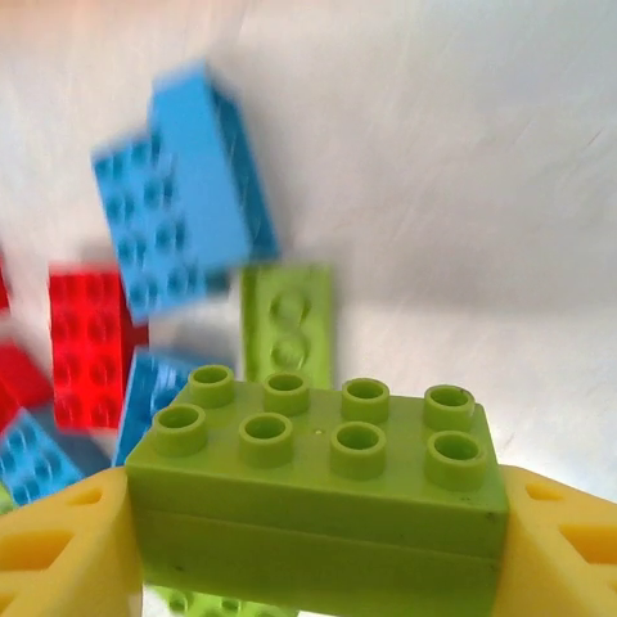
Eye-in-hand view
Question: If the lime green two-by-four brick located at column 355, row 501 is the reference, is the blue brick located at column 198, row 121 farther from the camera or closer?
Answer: farther

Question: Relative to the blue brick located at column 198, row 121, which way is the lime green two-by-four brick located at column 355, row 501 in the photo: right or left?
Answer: right

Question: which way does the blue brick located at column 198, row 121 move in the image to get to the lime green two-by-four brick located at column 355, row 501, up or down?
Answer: down

